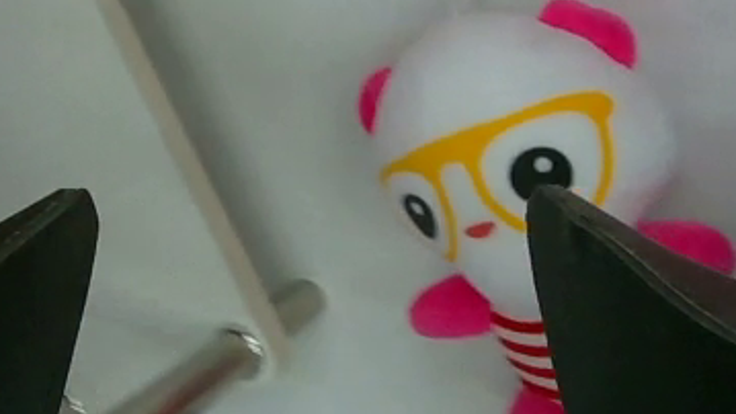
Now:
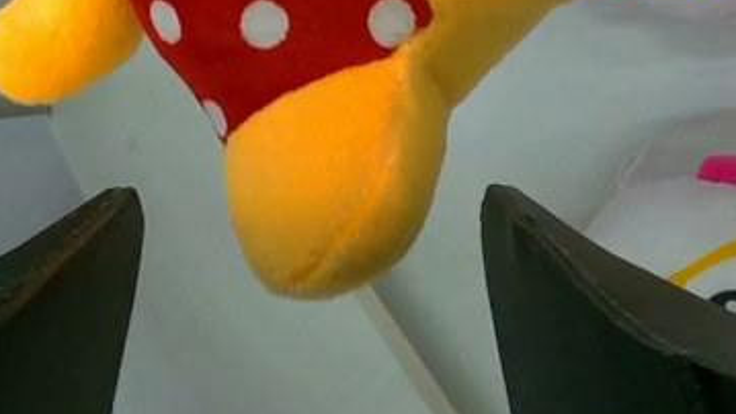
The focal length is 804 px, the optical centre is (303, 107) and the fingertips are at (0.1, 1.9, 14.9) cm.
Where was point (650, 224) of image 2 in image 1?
[477, 61]
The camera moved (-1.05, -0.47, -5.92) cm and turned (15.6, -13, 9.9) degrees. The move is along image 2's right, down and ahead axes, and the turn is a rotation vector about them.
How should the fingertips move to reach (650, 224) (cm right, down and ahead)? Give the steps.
In image 1: (477, 61)
Lens distortion: small
With the camera's turn undone = (477, 61) rotated by (-15.6, 13, -9.9) degrees = (695, 238)
Disparity in x = 695 - 650 = 45 px
Pixels from centre = 695 - 303 = 392 px
Depth = (focal length * move right - pixels from centre * move ahead) / disparity = (804 * (-1.05) - 392 * (-5.92)) / 45 = (-844.2 - (-2320.64)) / 45 = 1476.44 / 45 = 32.8 cm
Right of the camera = (x - centre x) * depth / focal length = (650 - 303) * 32.8 / 804 = 14.2 cm
Down from the camera = (y - centre y) * depth / focal length = (224 - 107) * 32.8 / 804 = 4.8 cm
Offset = (right, down, depth) - fingertips = (14.2, 4.8, 32.8) - (0.1, 1.9, 14.9) = (14.1, 2.9, 17.9) cm
Is that point where the fingertips would close? no
